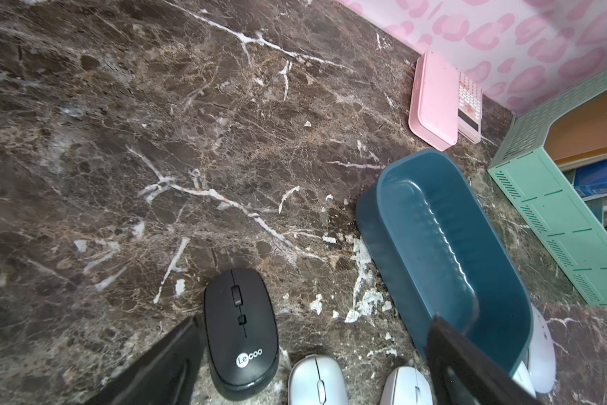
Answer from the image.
Aligning the TCP with the box at pixel (x=449, y=241) requires a shift to the right.
Measured along the approach axis, the fingertips are short of the box at pixel (x=449, y=241) by 21.9 cm.
